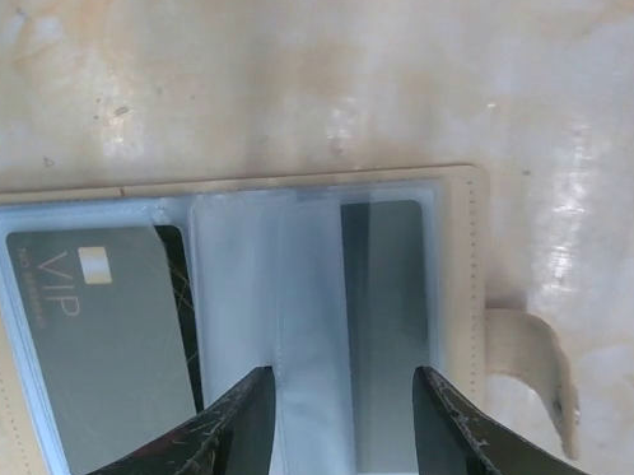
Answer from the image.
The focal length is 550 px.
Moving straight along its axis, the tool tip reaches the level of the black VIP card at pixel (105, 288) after 3 cm.
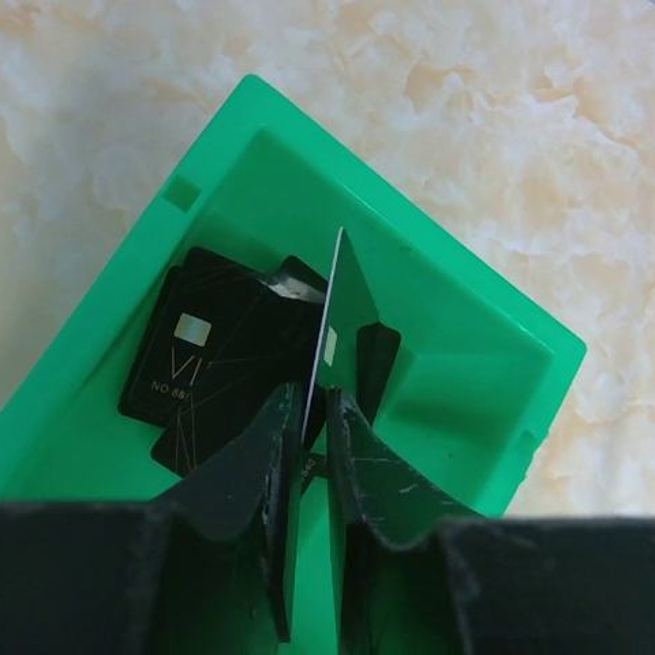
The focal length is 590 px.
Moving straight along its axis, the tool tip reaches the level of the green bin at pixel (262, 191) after 6 cm.
